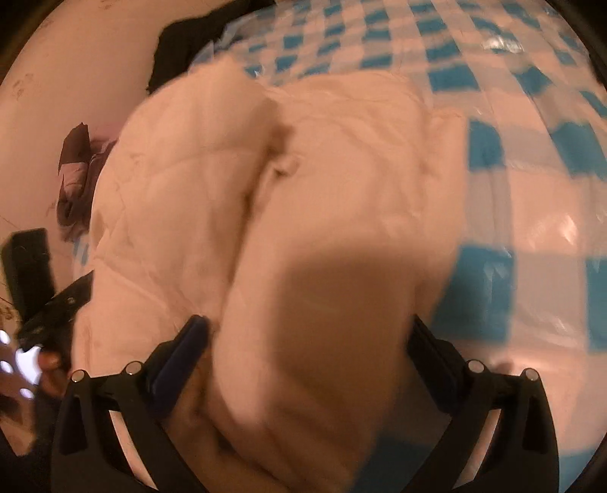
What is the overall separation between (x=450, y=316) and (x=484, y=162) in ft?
0.352

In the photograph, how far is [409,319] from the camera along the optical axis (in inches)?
3.76

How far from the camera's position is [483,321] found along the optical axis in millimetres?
88

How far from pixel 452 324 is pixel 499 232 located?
0.057 metres

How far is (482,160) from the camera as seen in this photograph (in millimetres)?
117

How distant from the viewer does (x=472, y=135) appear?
12.8 cm

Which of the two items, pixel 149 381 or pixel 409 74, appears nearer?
pixel 149 381

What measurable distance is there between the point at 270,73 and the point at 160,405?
0.576 meters

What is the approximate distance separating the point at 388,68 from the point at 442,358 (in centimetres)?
34.1

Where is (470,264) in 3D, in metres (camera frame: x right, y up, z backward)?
(0.087, -0.005, -0.101)

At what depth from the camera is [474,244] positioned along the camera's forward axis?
10.2 cm

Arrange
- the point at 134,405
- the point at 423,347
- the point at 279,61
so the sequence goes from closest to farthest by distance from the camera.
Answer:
the point at 134,405 → the point at 423,347 → the point at 279,61

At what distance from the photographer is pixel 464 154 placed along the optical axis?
0.122 m

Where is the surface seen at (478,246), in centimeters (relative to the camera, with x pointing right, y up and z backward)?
(9.4, 0.4, -10.0)

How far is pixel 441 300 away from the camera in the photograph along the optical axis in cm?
10.2

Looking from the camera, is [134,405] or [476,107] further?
[476,107]

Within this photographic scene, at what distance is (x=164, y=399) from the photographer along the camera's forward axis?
0.061 m

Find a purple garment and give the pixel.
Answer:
(76, 171)
